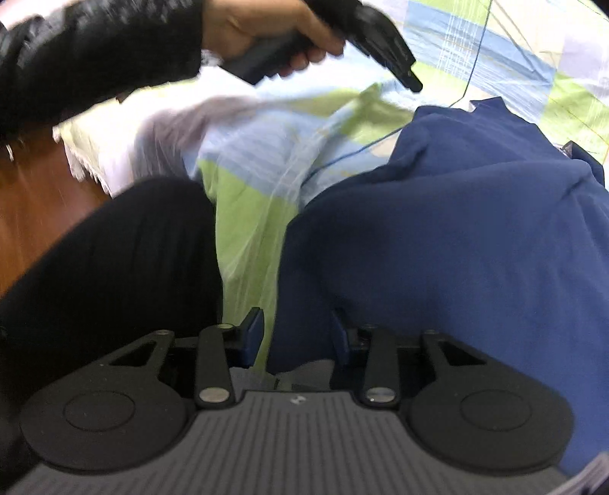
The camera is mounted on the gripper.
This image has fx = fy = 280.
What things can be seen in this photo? There is a dark blue cloth, a checked sheet, a hand holding a black device, a person's dark-clothed leg, a wooden floor and a black gripper.
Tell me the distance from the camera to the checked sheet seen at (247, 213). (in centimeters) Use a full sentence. From where the picture was taken, the checked sheet seen at (247, 213) is about 22.0cm away.
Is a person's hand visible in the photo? Yes, near the top.
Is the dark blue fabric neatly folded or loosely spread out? The dark blue fabric is loosely spread out.
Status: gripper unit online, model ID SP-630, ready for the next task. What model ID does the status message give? The model ID given is SP-630.
